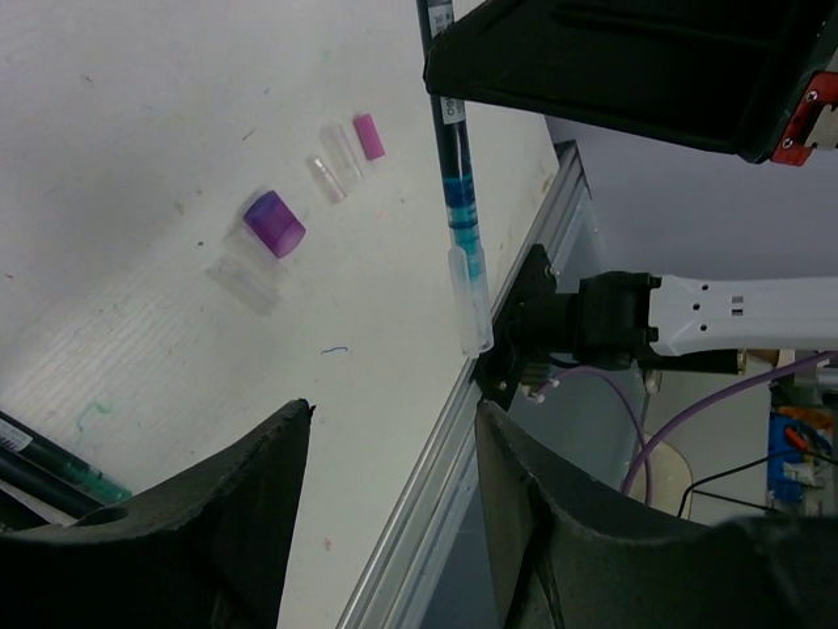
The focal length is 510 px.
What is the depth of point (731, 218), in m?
0.69
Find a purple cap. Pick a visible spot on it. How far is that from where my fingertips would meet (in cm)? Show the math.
Where the fingertips would meet: pixel (399, 403), depth ≈ 14.8 cm
Purple cap: pixel (269, 216), depth ≈ 29.1 cm
Ahead = object depth - fingertip depth = 29.1 - 14.8 = 14.3 cm
Right of the fingertips ≈ -8.2 cm
Down from the fingertips ≈ -8.3 cm
Straight-line distance = √(ahead² + right² + down²) = √(14.3² + (-8.2)² + (-8.3)²) = 18.5 cm
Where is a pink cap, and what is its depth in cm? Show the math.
Pixel: (364, 127)
Opposite edges: (361, 116), (376, 157)
Size in the image = √((376 - 361)² + (157 - 116)²) = 44 px
Actual size ≈ 3.0 cm
Distance = focal length × actual size / size in the image = 510 × 3.0 / 44 = 34.8 cm
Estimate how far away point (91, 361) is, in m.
0.23
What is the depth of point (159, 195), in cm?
25.1
